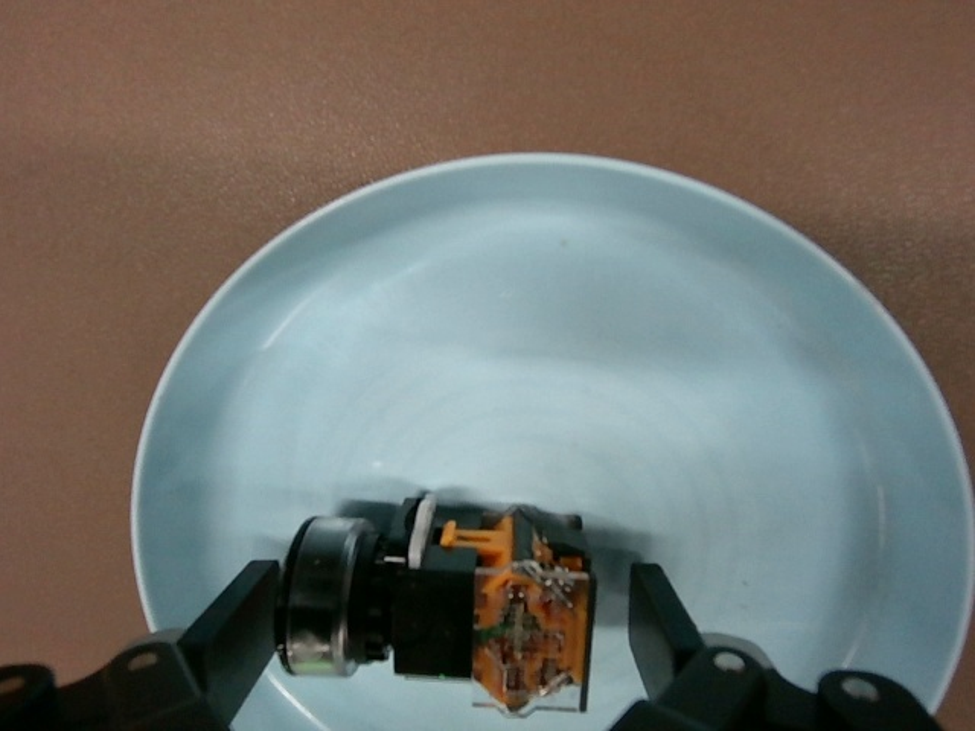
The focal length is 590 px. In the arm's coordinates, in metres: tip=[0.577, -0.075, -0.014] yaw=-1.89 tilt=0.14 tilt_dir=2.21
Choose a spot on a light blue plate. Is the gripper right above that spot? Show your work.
Light blue plate: pixel (533, 337)
Where the gripper would land: (455, 595)
Offset right in the image ≈ 0.023 m
Offset up in the image ≈ 0.074 m
Image right, in the arm's axes = (cos(yaw), sin(yaw)) = (cos(-1.89), sin(-1.89)) = (-0.314, -0.949)
Image up, in the arm's axes = (-sin(yaw), cos(yaw)) = (0.949, -0.314)
Move = offset right × image right + offset up × image up = 0.023 × (-0.314, -0.949) + 0.074 × (0.949, -0.314) = (0.063, -0.045) m
New position = tip + move = (0.577, -0.075) + (0.063, -0.045) = (0.640, -0.120) m
Length of the move = √(0.063² + (-0.045)²) = 0.077 m
Lined up (within 0.02 m)? 0.077 ≥ 0.02, so no
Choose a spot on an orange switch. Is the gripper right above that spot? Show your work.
Orange switch: pixel (459, 611)
Where the gripper would land: (455, 595)
Offset right in the image ≈ 0.008 m
Offset up in the image ≈ 0.021 m (measured parallel to the ground, though from here the point appears below the landing spot)
Image right, in the arm's axes = (cos(yaw), sin(yaw)) = (cos(-1.89), sin(-1.89)) = (-0.314, -0.949)
Image up, in the arm's axes = (-sin(yaw), cos(yaw)) = (0.949, -0.314)
Move = offset right × image right + offset up × image up = 0.008 × (-0.314, -0.949) + 0.021 × (0.949, -0.314) = (0.017, -0.014) m
New position = tip + move = (0.577, -0.075) + (0.017, -0.014) = (0.594, -0.089) m
Length of the move = √(0.017² + (-0.014)²) = 0.022 m
Lined up (within 0.02 m)? 0.022 ≥ 0.02, so no
